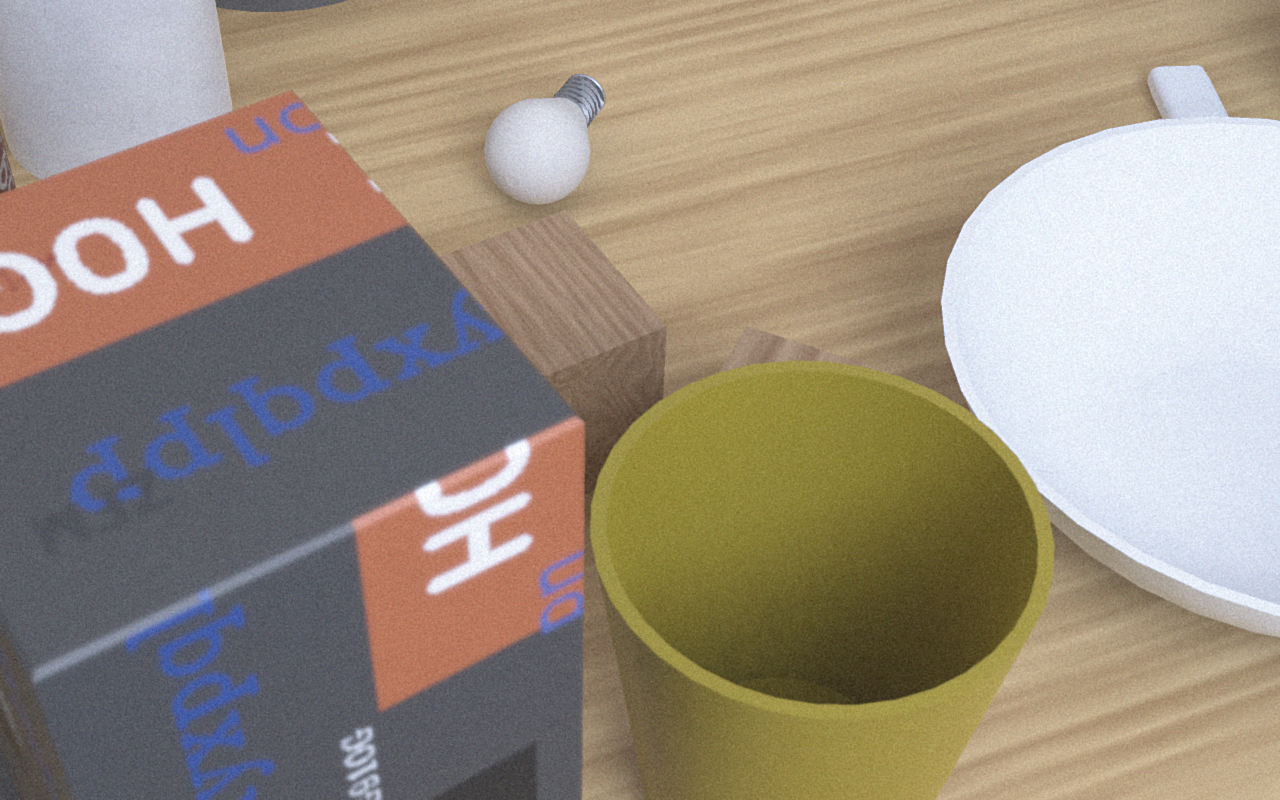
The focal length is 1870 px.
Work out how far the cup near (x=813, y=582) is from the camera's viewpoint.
~41.3 cm
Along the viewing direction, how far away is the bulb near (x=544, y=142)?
~52.9 cm
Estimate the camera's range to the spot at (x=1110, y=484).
~47.6 cm
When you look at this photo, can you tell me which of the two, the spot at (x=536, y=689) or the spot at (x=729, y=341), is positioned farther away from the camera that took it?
the spot at (x=729, y=341)
